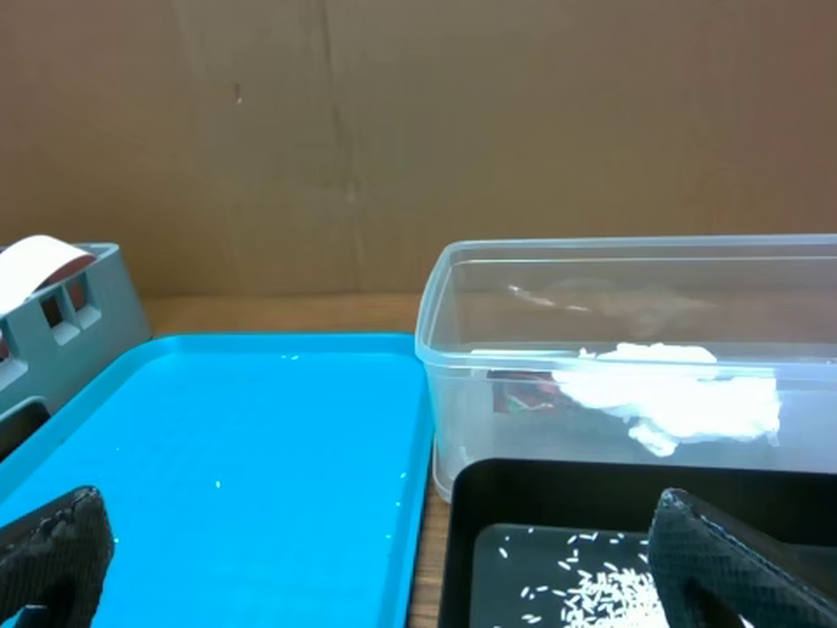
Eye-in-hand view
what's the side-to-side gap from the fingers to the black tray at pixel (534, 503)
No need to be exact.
9 cm right
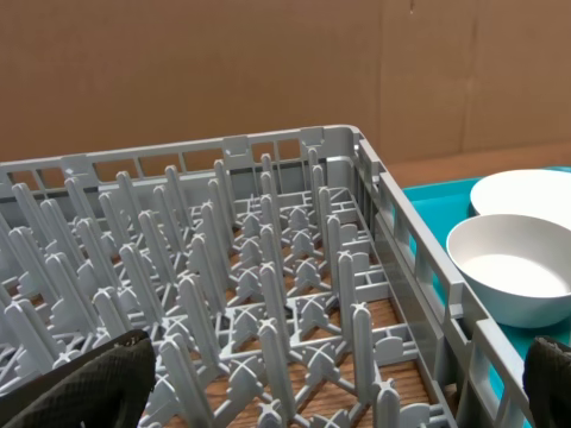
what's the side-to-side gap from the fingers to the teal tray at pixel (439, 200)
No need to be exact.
13 cm right
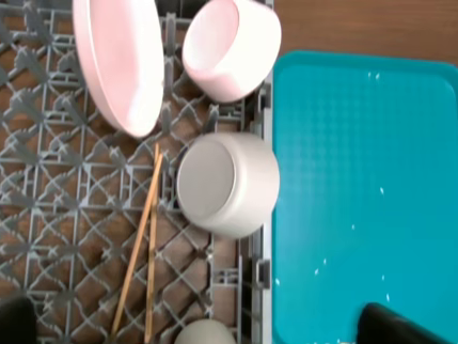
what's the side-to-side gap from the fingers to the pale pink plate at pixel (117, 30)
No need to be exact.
8 cm left
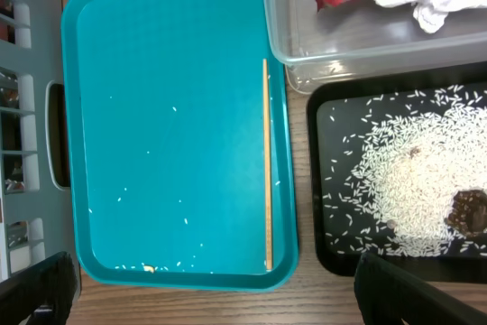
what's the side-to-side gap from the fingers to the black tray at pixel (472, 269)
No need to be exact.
24 cm right
